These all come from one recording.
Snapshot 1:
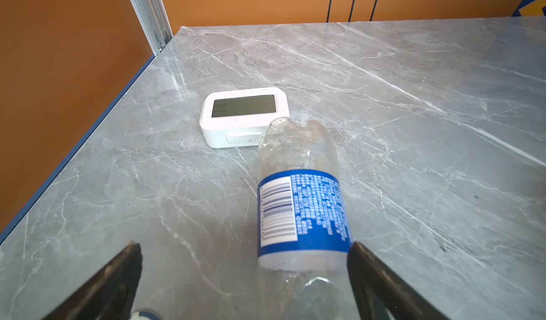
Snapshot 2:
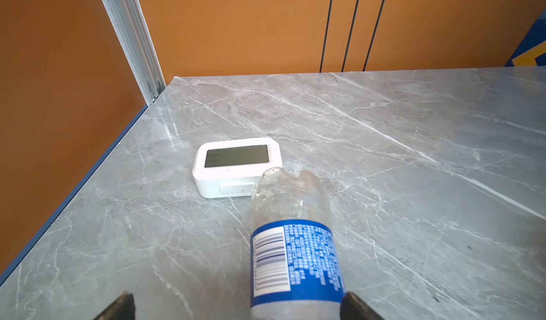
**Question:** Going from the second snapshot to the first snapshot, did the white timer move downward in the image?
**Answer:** No.

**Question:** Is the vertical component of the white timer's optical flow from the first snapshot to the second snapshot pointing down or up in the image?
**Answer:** Down.

